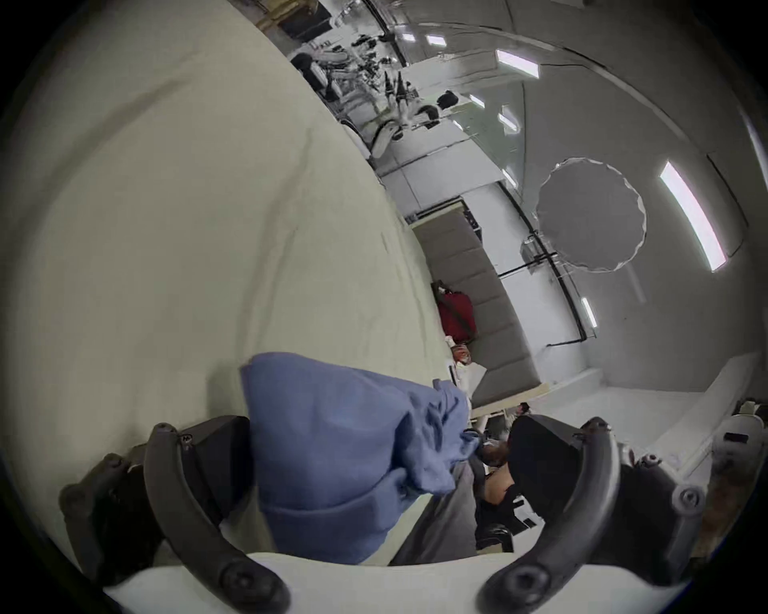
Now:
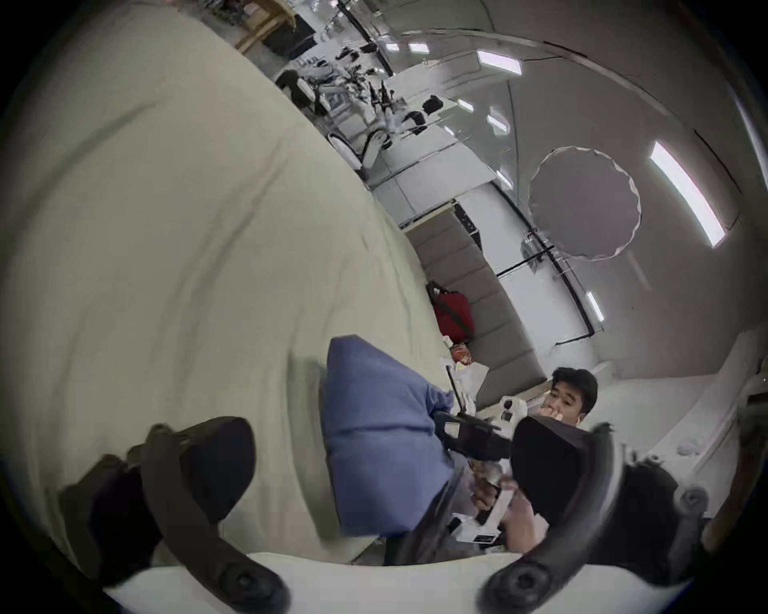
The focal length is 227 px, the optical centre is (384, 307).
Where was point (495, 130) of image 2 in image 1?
[505, 129]
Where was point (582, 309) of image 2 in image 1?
[576, 314]
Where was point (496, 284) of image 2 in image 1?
[500, 288]
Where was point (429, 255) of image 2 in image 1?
[435, 253]
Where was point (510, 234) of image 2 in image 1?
[511, 233]
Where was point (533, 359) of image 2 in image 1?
[531, 364]
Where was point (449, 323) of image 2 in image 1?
[452, 324]
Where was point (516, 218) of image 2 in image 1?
[518, 218]
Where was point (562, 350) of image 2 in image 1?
[553, 352]
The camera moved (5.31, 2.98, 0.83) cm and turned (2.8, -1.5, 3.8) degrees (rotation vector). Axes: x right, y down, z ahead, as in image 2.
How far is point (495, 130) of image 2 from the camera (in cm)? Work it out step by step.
Match in image 1: (505, 129)
Lens distortion: too large to triangulate
Depth by eye ≈ 574.5 cm
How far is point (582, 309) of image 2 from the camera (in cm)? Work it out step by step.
Match in image 1: (576, 314)
Lens distortion: too large to triangulate
Depth by eye ≈ 478.8 cm
